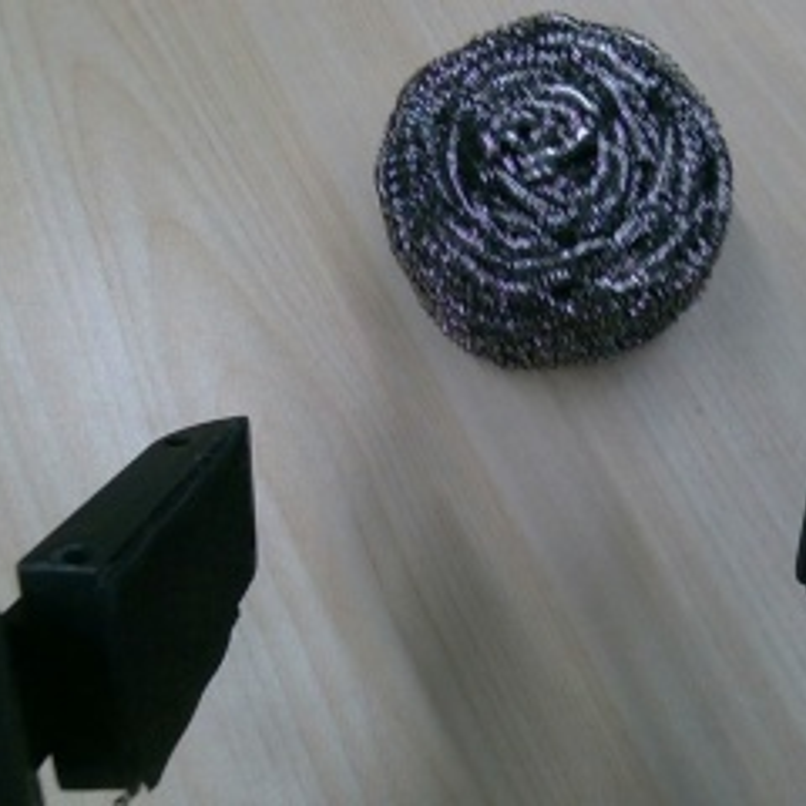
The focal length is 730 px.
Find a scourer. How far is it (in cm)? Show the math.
Position in the image: (555, 186)
Edges: (405, 267), (711, 114)
Apparent size = √((711 − 405)² + (267 − 114)²) = 342 px
Real size ≈ 5.6 cm
Distance = focal length × real size ÷ apparent size = 730 × 5.6 ÷ 342 = 12.0 cm
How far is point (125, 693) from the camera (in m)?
0.06
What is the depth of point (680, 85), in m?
0.12
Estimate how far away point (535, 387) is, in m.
0.15
